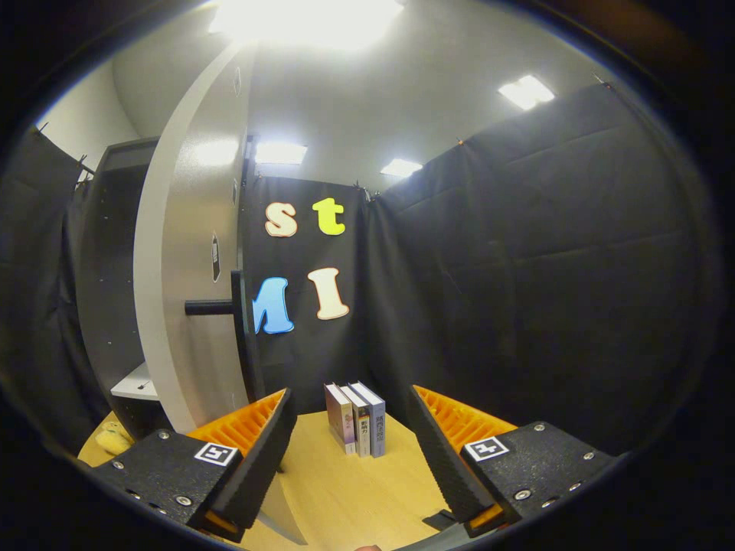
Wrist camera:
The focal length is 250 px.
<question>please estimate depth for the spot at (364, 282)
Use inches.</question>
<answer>roughly 52.4 inches</answer>
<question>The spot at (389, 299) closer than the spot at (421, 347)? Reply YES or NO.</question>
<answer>NO</answer>
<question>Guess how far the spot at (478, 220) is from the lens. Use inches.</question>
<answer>roughly 33.6 inches</answer>
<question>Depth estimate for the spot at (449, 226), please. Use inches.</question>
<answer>roughly 38.9 inches</answer>
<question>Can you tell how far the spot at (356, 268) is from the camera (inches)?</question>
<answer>roughly 53.4 inches</answer>
